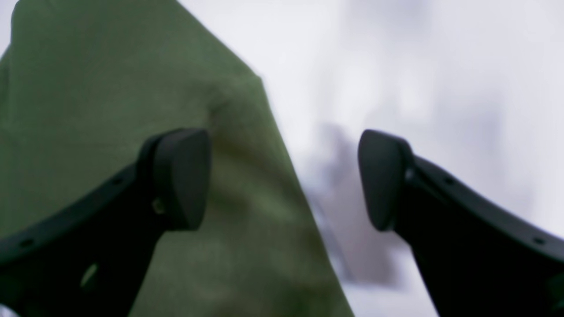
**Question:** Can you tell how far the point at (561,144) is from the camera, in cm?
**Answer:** 13.7

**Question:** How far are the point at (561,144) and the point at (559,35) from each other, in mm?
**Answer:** 67

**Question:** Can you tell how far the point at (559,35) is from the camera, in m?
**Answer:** 0.142

